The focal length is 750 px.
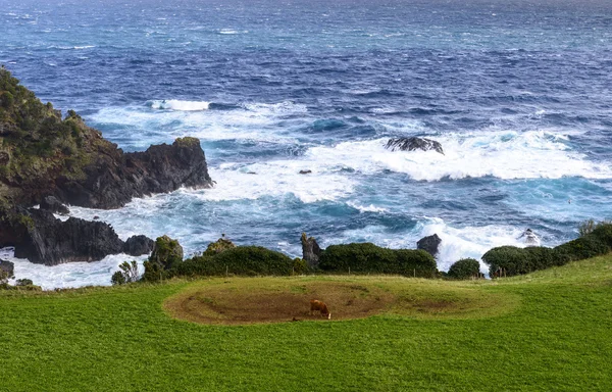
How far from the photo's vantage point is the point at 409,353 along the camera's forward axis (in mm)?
34500

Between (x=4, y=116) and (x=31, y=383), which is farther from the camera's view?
(x=4, y=116)

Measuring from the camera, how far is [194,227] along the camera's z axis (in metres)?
71.4

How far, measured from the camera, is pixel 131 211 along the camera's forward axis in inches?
2891

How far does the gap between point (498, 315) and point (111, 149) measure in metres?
51.9

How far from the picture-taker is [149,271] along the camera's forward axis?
47.4 metres

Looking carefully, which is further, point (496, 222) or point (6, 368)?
point (496, 222)

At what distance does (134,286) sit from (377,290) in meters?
14.4

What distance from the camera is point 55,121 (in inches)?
2982

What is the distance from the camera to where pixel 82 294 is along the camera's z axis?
42.6m

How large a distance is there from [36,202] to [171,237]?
1394 cm

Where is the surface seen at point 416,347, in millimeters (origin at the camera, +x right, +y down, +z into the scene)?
(5194, 7109, 35062)

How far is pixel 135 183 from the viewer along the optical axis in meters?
76.8

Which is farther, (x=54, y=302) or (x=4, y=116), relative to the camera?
(x=4, y=116)

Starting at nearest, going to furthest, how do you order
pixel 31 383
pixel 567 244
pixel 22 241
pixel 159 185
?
pixel 31 383 → pixel 567 244 → pixel 22 241 → pixel 159 185

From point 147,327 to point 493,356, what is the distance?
16937mm

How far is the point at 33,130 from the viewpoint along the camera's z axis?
73.9 meters

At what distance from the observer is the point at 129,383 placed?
32125 mm

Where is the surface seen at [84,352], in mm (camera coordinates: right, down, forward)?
(-10365, 7315, 34906)

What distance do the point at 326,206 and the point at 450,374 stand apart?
4418 centimetres

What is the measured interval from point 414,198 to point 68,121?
36.7 m

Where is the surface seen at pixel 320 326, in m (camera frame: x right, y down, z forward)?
(0.75, 6.55, 37.66)

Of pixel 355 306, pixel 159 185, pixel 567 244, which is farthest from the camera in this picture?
pixel 159 185
